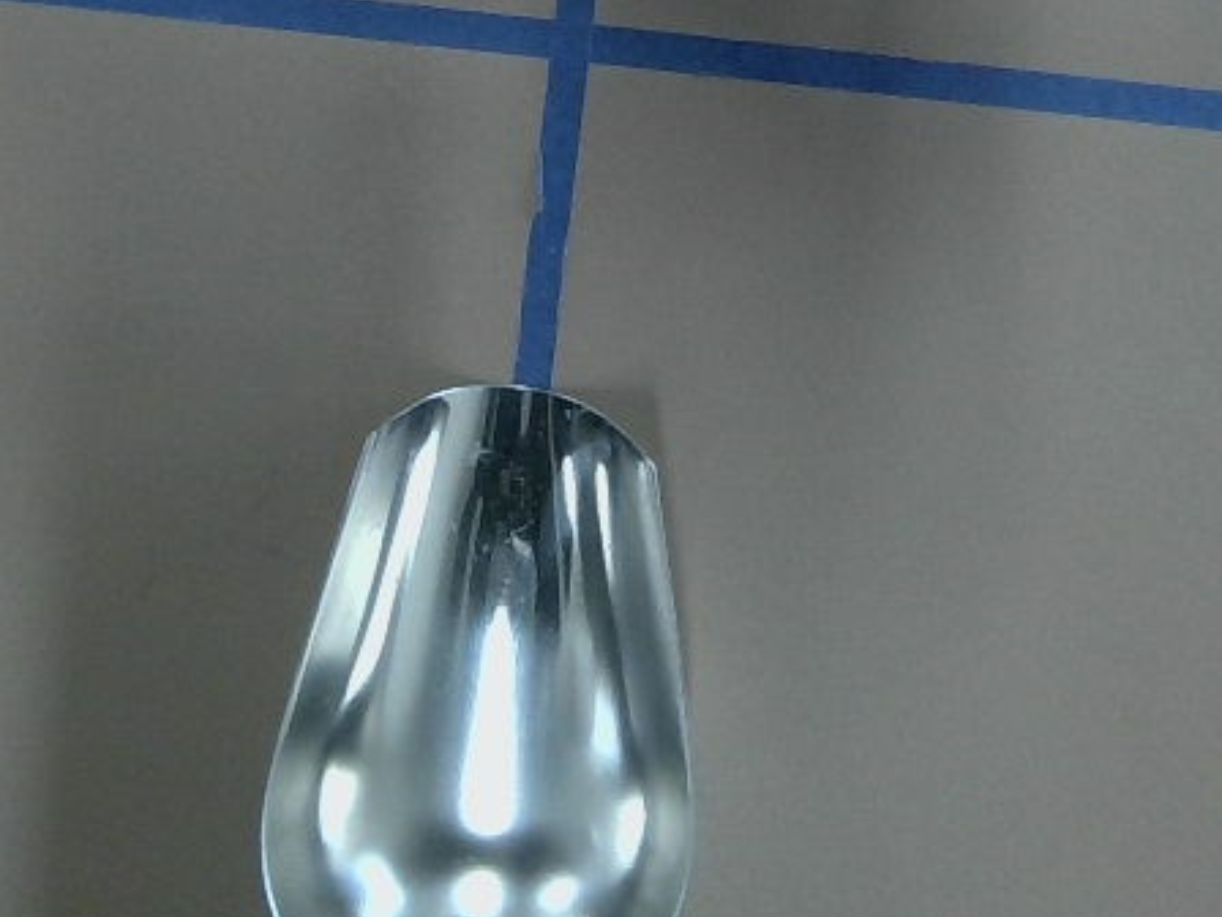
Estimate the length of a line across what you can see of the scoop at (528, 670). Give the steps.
Actual size ≈ 9.3 cm
Endpoints: (298, 670), (680, 670)
Size in pixels = 680 − 298 = 382 px
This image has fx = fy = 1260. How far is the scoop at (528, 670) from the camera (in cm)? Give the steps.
Distance = focal length × actual size / size in pixels = 1260 × 9.3 / 382 = 30.7 cm
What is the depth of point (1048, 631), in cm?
32.6
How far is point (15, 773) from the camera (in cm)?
32.8
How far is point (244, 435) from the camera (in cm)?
32.6
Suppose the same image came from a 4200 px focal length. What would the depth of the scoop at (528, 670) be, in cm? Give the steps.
Distance = focal length × actual size / size in pixels = 4200 × 9.3 / 382 = 102.3 cm
